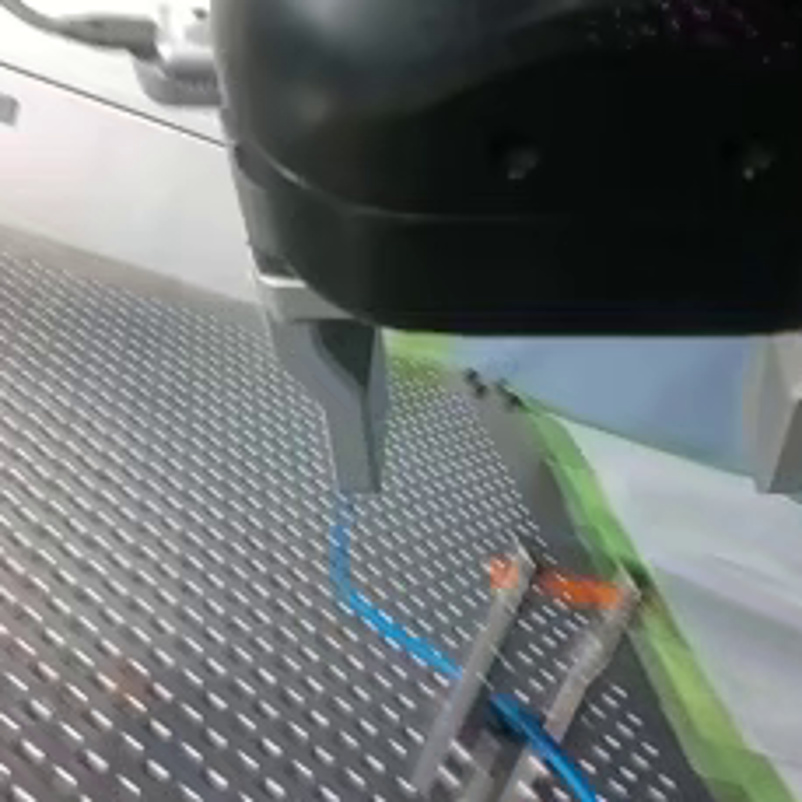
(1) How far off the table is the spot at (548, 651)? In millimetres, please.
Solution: 0 mm
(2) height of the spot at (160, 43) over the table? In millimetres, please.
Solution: 213 mm
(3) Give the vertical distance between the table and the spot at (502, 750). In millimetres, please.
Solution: 118 mm
